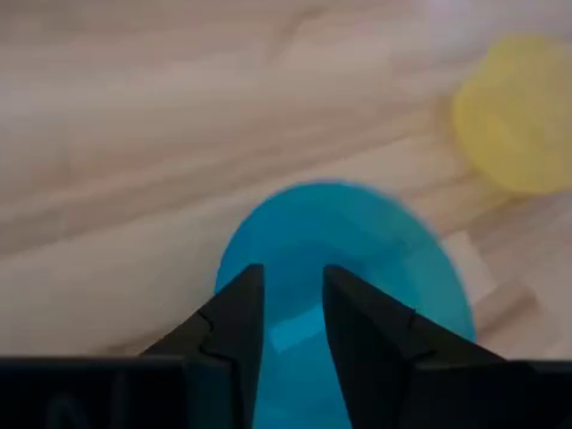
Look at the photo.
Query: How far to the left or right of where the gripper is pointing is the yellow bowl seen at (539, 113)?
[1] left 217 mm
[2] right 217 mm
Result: 2
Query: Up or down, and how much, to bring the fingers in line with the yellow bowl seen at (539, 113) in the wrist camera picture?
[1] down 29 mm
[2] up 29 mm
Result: 2
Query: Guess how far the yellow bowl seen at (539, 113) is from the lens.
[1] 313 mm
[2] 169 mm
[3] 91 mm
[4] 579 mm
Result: 1
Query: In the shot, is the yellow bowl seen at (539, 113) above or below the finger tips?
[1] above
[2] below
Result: 1
